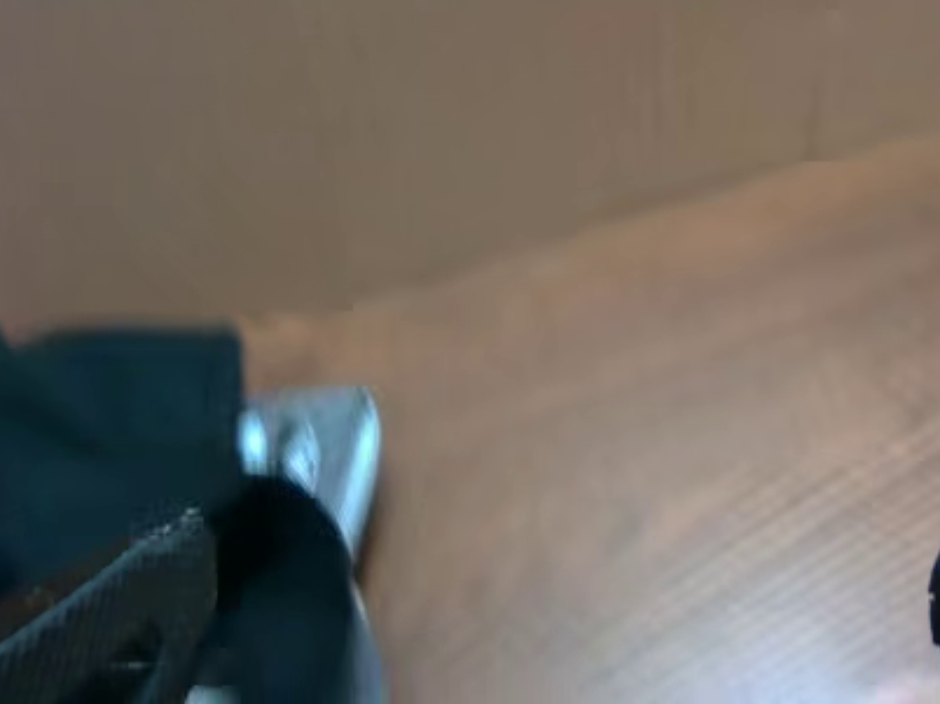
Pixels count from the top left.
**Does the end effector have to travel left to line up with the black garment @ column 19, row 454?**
Yes

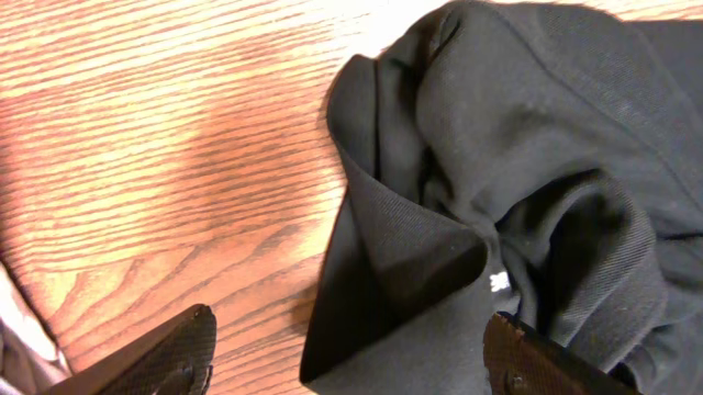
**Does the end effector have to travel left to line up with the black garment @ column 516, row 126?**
No

